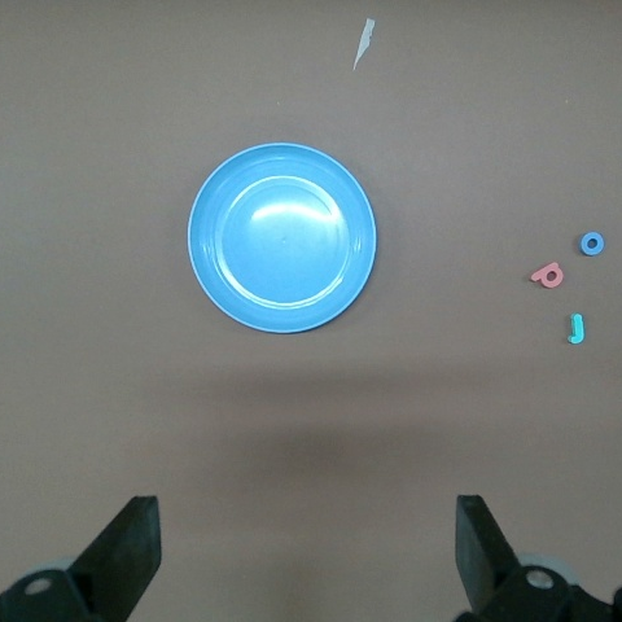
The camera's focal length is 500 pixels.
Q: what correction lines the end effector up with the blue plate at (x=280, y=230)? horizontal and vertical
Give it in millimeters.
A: left 56; up 122
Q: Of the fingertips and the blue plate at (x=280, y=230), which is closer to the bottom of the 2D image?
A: the fingertips
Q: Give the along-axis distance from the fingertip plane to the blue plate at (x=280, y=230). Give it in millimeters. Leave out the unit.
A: 395
